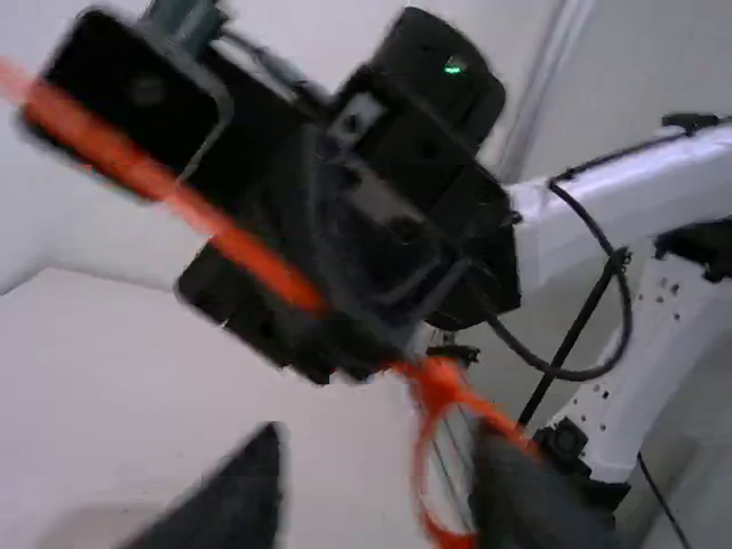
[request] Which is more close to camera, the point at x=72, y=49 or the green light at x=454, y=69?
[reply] the point at x=72, y=49
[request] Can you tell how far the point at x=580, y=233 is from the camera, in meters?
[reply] Looks like 0.276 meters.
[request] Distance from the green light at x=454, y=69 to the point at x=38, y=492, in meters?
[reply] Around 0.517 meters, point to point.
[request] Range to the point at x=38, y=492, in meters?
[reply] The point at x=38, y=492 sits about 0.423 meters away.
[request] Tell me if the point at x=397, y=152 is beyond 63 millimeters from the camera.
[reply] Yes.
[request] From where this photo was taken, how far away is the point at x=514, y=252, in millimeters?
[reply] Roughly 258 millimeters from the viewpoint.
